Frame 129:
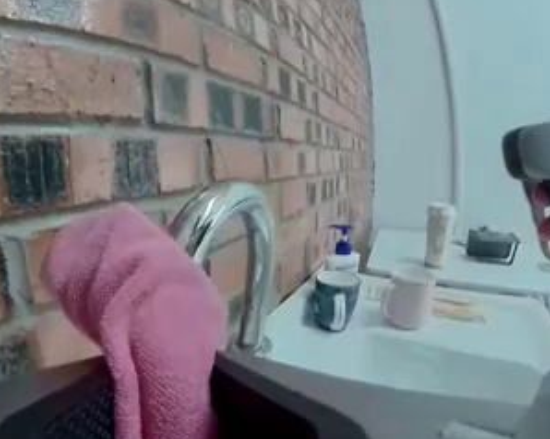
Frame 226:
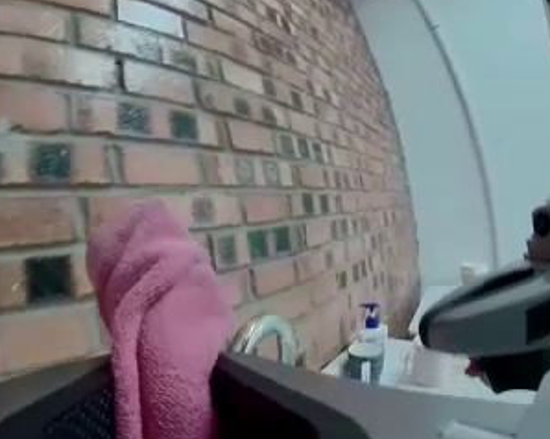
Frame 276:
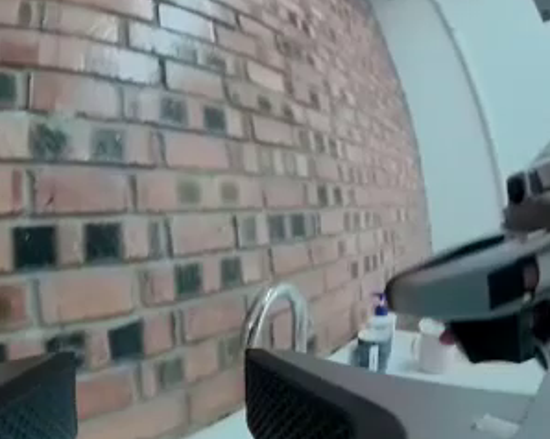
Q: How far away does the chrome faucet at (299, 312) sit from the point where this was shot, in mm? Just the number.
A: 422
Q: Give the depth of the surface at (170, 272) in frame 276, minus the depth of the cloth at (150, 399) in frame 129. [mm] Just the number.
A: 276
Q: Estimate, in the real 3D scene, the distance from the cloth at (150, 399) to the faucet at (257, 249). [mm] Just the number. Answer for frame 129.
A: 163
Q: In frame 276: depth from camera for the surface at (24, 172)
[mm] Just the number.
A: 209
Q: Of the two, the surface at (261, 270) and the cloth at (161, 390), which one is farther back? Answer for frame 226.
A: surface at (261, 270)
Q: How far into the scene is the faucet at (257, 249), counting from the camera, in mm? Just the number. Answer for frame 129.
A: 225
